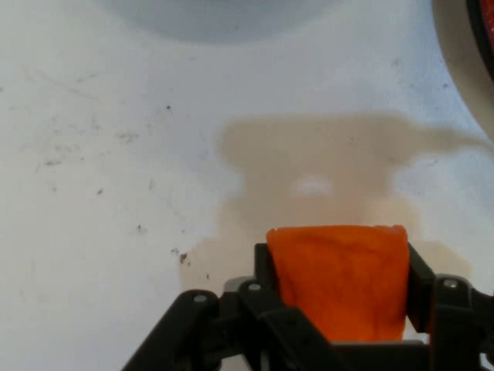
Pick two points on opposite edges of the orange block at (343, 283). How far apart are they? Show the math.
True size ~ 4.3 cm
Endpoints: (278, 283), (407, 283)
Apparent size = 407 - 278 = 129 px
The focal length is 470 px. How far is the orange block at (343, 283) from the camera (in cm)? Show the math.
Depth = focal length * true size / apparent size = 470 * 4.3 / 129 = 15.7 cm
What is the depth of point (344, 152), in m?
0.236
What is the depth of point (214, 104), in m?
0.249
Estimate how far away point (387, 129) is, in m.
0.229
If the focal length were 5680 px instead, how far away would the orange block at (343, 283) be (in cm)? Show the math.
Depth = focal length * true size / apparent size = 5680 * 4.3 / 129 = 189.3 cm
